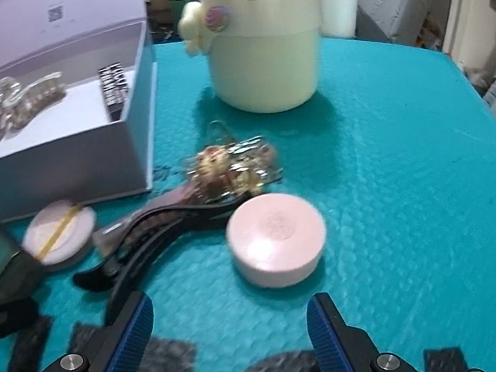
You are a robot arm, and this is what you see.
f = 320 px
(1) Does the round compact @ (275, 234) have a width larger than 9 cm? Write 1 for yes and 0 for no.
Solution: 0
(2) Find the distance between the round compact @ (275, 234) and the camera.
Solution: 15.6 cm
